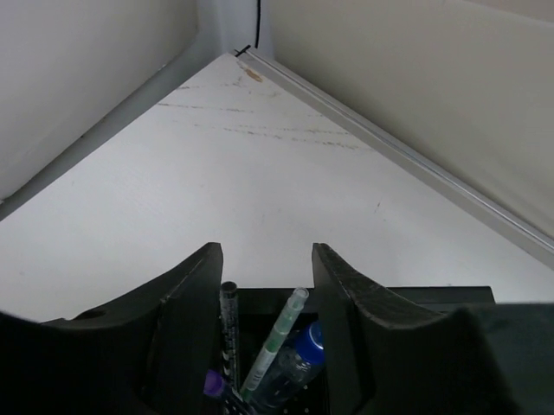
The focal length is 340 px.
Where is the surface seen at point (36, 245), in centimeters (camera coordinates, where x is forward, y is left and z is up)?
(34.2, 24.8, -3.4)

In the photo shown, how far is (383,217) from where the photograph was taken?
0.385 meters

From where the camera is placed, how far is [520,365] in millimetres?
30

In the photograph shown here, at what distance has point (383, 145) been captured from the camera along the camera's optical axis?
431 millimetres

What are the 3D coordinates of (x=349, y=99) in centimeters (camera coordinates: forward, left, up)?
(46.8, -9.7, 15.6)

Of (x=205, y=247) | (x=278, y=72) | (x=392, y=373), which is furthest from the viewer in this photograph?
(x=278, y=72)

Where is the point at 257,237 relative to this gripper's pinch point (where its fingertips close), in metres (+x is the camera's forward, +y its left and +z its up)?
(0.214, 0.018, -0.011)

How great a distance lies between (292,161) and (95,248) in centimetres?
23.5

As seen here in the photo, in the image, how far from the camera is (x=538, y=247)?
1.271 ft

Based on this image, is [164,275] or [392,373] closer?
[392,373]

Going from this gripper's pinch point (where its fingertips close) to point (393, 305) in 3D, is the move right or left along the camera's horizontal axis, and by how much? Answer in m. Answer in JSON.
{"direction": "right", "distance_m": 0.032}

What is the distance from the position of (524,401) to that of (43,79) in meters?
0.467

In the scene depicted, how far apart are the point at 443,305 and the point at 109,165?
36.4 cm

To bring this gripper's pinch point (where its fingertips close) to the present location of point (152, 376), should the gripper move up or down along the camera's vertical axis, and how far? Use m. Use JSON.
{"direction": "down", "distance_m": 0.018}

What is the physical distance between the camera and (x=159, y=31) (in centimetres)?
47.2

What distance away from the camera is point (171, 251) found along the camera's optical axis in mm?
351

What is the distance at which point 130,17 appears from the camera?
16.37 inches

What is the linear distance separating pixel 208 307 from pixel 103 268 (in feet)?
0.866

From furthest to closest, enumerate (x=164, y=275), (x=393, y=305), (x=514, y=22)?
(x=514, y=22), (x=164, y=275), (x=393, y=305)

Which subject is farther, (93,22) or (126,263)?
(93,22)

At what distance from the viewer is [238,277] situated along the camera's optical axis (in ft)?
1.128

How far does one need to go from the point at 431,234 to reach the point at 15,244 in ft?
1.451

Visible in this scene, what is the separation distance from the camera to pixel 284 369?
0.216 meters

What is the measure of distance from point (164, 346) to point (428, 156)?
43.9 centimetres

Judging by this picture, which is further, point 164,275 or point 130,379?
point 164,275

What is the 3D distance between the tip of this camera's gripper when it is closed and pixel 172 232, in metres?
0.236

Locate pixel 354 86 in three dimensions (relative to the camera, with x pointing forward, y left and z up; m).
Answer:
(0.444, -0.099, 0.166)
